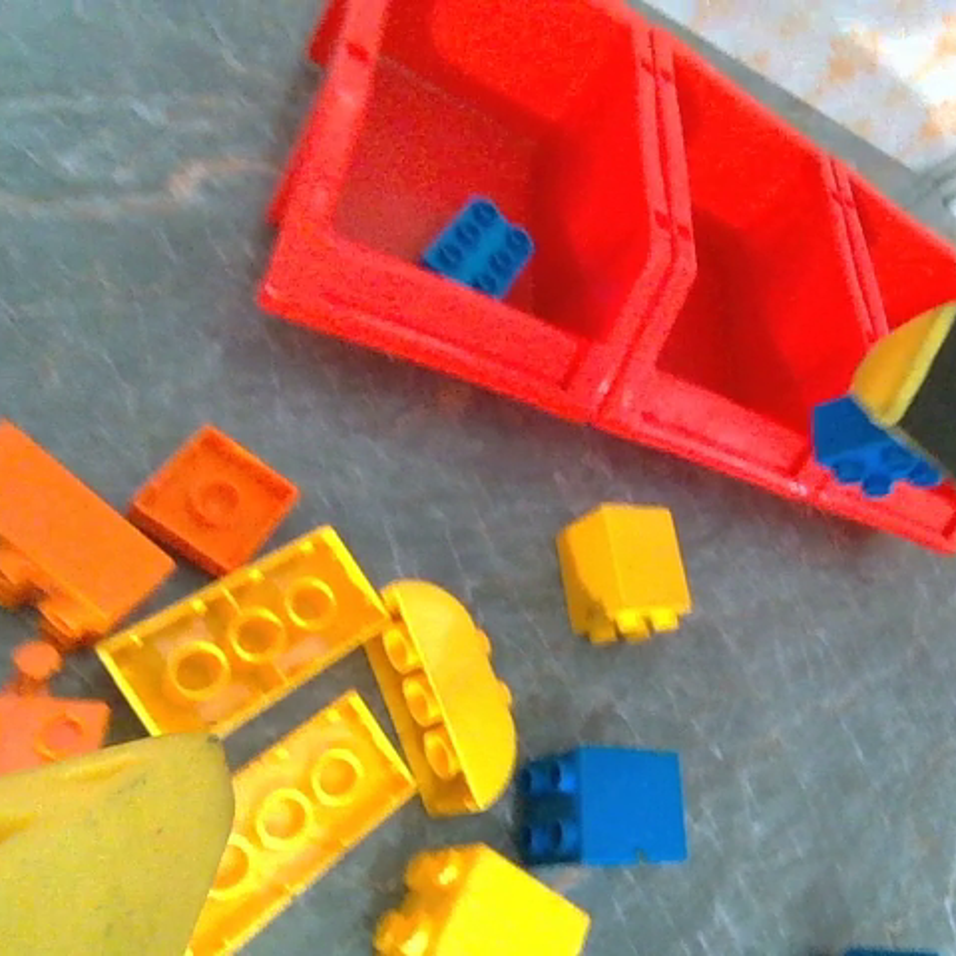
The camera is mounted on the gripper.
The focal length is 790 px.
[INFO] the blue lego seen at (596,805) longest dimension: 5.0 cm
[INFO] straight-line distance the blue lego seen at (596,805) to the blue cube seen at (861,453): 12.9 cm
